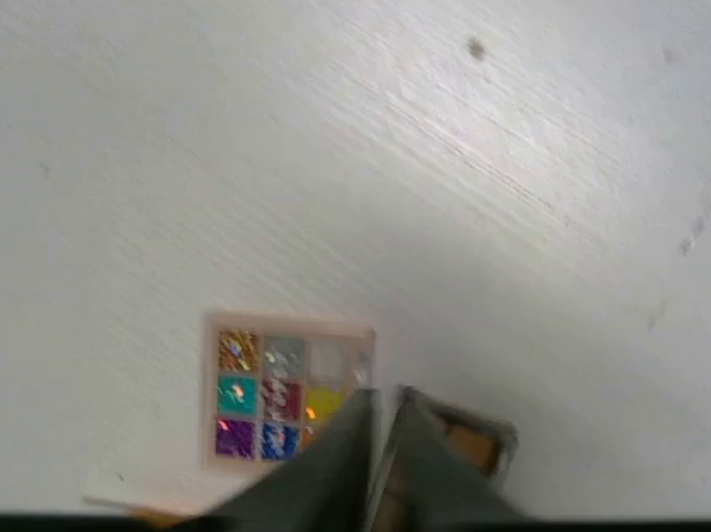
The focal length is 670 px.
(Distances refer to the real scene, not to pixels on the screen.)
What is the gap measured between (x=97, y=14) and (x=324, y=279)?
0.142 meters

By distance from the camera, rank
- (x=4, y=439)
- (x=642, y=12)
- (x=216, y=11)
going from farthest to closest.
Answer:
(x=4, y=439)
(x=216, y=11)
(x=642, y=12)

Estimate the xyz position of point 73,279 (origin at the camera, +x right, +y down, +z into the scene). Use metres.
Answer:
(-0.122, 0.007, 0.302)

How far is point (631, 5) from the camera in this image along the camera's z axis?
0.252 m

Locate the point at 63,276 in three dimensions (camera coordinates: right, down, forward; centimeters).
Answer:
(-12.7, 0.5, 30.2)

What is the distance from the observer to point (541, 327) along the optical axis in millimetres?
267

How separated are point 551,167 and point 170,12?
16.5 centimetres

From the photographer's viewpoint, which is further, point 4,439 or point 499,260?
point 4,439

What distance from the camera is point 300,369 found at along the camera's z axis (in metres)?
0.285

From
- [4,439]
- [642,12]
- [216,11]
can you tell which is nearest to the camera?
[642,12]

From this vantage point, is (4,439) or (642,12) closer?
(642,12)

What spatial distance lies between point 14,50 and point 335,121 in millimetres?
139

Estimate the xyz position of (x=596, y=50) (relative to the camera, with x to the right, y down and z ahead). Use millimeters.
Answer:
(93, -83, 256)

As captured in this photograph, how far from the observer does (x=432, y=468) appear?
0.318 feet

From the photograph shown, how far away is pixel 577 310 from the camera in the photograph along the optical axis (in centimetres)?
26.4

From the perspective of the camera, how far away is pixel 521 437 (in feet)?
0.890

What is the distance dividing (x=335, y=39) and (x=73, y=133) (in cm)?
11.8

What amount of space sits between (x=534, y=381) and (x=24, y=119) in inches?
9.52

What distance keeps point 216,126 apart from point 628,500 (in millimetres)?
233

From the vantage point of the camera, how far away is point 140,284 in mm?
296

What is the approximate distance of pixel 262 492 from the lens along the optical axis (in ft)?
0.283

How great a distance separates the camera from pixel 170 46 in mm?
286
